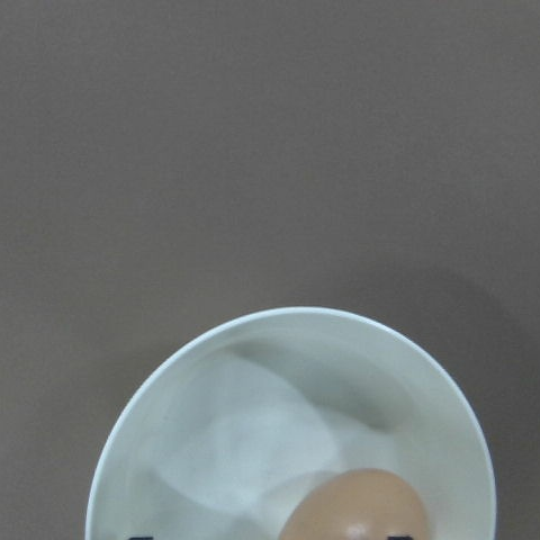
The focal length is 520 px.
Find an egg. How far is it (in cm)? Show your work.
Position in the image: (354, 509)
Endpoints: (299, 504), (423, 504)
Size in pixels = 423 − 299 = 124 px
Real size ≈ 4.0 cm
Distance from the camera = focal length × real size / size in pixels = 520 × 4.0 / 124 = 16.8 cm
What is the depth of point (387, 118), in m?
0.204
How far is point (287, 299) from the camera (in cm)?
19.4
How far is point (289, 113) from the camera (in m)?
0.198
